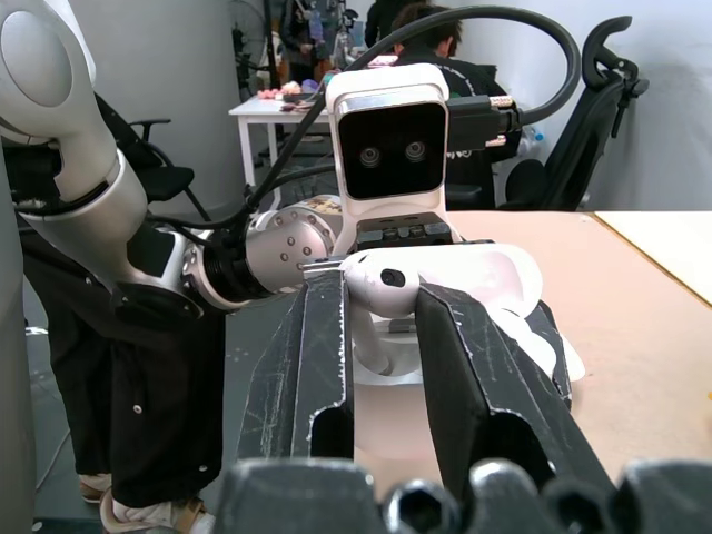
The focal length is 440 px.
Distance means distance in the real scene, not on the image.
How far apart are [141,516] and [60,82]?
820 millimetres

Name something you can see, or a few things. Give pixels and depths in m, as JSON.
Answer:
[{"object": "earbud", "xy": [379, 285], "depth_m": 0.095}]

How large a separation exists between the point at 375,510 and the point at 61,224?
0.900 ft

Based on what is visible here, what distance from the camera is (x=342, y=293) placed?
85 mm

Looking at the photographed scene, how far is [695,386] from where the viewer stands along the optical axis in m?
0.35

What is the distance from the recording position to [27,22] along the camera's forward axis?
0.19 meters

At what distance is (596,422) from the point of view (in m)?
0.32

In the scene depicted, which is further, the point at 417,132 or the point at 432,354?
the point at 417,132

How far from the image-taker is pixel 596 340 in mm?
406

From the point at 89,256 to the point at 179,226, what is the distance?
0.206ft

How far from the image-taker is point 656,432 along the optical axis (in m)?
0.31

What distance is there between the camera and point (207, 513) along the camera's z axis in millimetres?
831

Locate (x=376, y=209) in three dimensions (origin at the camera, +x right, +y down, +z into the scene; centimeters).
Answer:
(1.1, -2.3, 18.4)

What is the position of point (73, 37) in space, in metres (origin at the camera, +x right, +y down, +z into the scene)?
(-0.138, -0.113, 0.217)

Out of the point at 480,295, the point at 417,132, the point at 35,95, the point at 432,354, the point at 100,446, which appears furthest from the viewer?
the point at 100,446

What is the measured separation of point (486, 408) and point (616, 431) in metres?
0.32

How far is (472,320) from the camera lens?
73 millimetres

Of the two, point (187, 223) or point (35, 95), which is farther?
point (187, 223)
